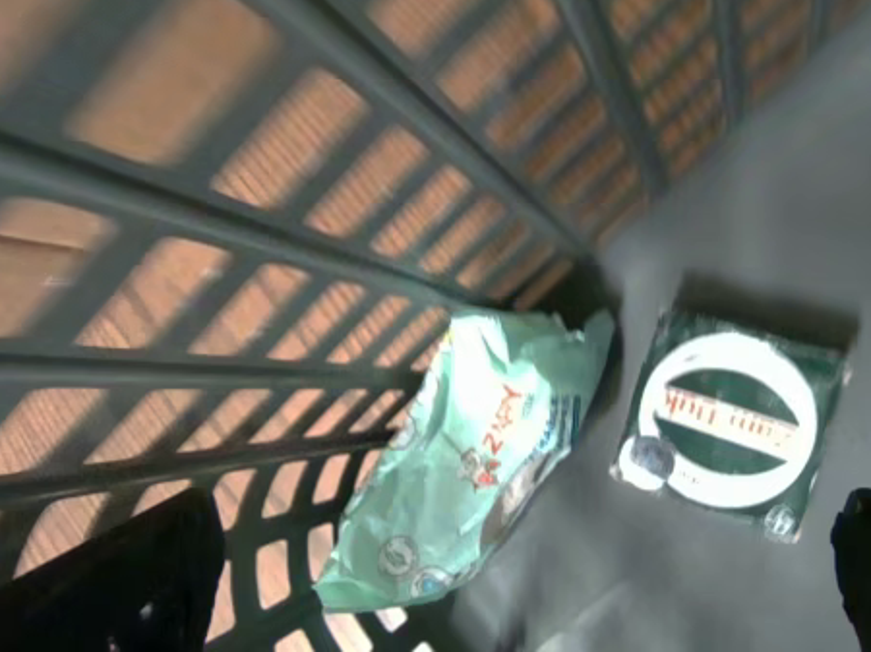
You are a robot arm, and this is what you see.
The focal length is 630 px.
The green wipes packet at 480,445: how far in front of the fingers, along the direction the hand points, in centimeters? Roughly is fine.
9 cm

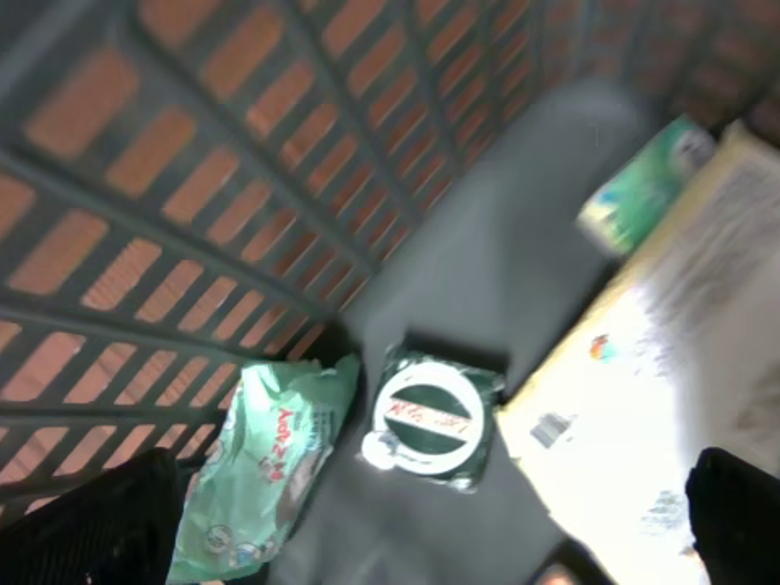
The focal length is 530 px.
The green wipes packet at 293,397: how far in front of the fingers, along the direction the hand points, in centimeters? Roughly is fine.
13 cm

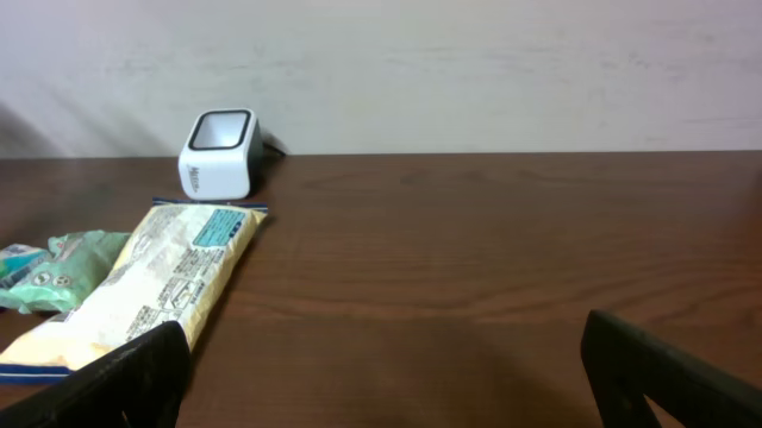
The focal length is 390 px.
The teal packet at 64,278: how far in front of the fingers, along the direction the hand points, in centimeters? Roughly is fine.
20 cm

